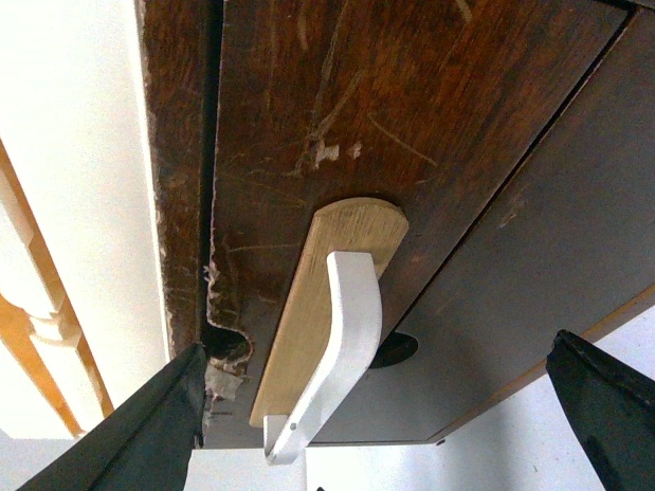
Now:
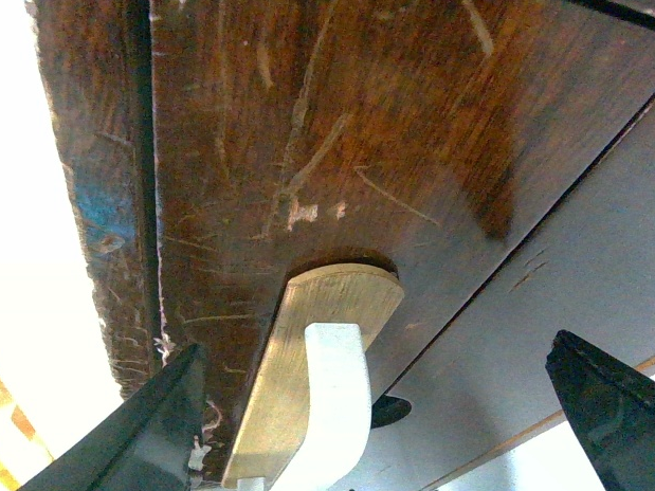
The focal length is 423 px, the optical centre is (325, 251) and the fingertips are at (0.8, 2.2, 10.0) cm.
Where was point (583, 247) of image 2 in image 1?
[557, 187]
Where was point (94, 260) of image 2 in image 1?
[163, 194]
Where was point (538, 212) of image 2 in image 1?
[516, 154]
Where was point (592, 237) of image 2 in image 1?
[564, 179]
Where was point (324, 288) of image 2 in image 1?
[343, 218]
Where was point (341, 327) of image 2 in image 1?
[357, 256]
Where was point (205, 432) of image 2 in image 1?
[238, 365]
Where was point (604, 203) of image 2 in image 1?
[571, 148]
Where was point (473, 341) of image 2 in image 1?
[469, 277]
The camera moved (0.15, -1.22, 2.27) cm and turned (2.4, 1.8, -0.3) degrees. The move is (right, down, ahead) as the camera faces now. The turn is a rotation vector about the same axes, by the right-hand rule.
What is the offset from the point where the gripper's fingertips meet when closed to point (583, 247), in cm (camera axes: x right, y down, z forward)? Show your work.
Match in image 1: (557, 187)
Lens distortion: small
With the camera's turn undone = (557, 187) rotated by (-2.4, -1.8, 0.3) degrees = (539, 207)
Shift in x = 539 − 583 = -44 px
Pixels from centre = 539 − 325 = 214 px
Depth = (focal length × move right − pixels from centre × move ahead) ÷ shift = (423 × 0.15 − 214 × 2.27) ÷ (-44) = (63.45 − 485.78) ÷ (-44) = -422.33 ÷ (-44) = 9.6 cm
Right of the camera = (x − centre x) × depth ÷ focal length = (583 − 325) × 9.6 ÷ 423 = 5.9 cm
Down from the camera = (y − centre y) × depth ÷ focal length = (247 − 251) × 9.6 ÷ 423 = -0.1 cm
Offset = (right, down, depth) − fingertips = (5.9, -0.1, 9.6) − (0.8, 2.2, 10.0) = (5.1, -2.3, -0.4) cm
Between the fingers? no
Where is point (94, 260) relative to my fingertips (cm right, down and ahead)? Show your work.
Match in image 1: (163, 194)
Lens distortion: small
With the camera's turn undone = (163, 194) rotated by (-2.4, -1.8, 0.3) degrees = (149, 210)
Shift in x = 149 − 94 = 55 px
Pixels from centre = 149 − 325 = -176 px
Depth = (focal length × move right − pixels from centre × move ahead) ÷ shift = (423 × 0.15 − (-176) × 2.27) ÷ 55 = (63.45 − (-399.52)) ÷ 55 = 462.97 ÷ 55 = 8.4 cm
Right of the camera = (x − centre x) × depth ÷ focal length = (94 − 325) × 8.4 ÷ 423 = -4.6 cm
Down from the camera = (y − centre y) × depth ÷ focal length = (260 − 251) × 8.4 ÷ 423 = 0.2 cm
Offset = (right, down, depth) − fingertips = (-4.6, 0.2, 8.4) − (0.8, 2.2, 10.0) = (-5.4, -2.0, -1.6) cm
Between the fingers? no
